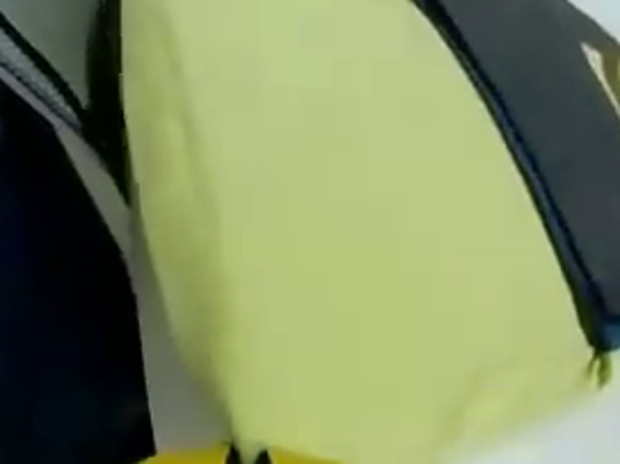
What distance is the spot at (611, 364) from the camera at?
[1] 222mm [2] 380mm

1

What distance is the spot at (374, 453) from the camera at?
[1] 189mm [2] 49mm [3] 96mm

1

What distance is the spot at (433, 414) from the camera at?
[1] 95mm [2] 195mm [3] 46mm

2

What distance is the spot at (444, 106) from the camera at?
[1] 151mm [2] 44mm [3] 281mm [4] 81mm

3

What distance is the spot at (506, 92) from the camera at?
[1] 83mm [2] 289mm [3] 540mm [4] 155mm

2

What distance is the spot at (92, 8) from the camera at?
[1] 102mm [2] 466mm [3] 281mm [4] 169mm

3

